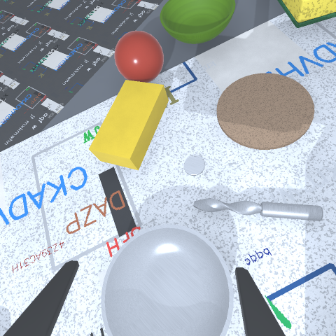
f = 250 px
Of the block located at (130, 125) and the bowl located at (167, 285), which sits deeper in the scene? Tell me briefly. The block is further away.
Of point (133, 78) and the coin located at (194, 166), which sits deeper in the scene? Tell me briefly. Point (133, 78) is further away.
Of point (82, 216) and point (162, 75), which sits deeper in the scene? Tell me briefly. Point (162, 75) is further away.
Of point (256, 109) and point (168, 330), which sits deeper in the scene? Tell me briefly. Point (256, 109) is further away.
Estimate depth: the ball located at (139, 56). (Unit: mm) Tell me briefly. Maybe 271 millimeters.
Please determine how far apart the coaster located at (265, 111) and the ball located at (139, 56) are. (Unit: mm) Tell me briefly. Estimated: 145 millimeters.
